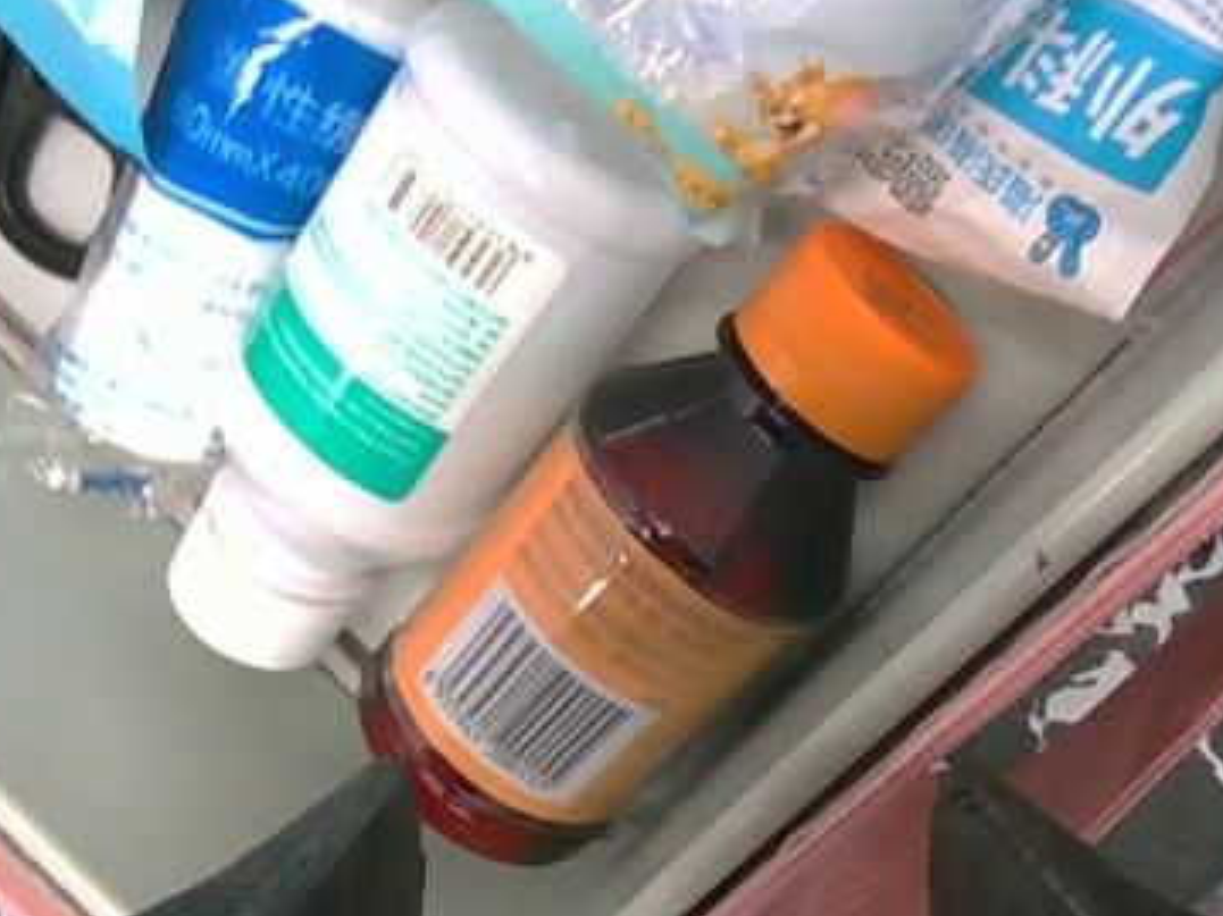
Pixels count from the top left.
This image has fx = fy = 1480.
The green label is how far from the camera?
(a) 18.9 centimetres (b) 11.8 centimetres
Answer: (a) 18.9 centimetres
The orange cap is how far from the camera?
(a) 37.8 centimetres (b) 17.8 centimetres
Answer: (b) 17.8 centimetres
The blue-labelled bottle is how far from the camera?
(a) 4.3 centimetres (b) 20.5 centimetres (c) 9.4 centimetres
Answer: (b) 20.5 centimetres
Does the green label measure wider than 6 centimetres across?
(a) No (b) Yes
Answer: (a) No
Does a 4 centimetres opening suffice to grasp the orange cap across its width?
(a) No (b) Yes
Answer: (b) Yes
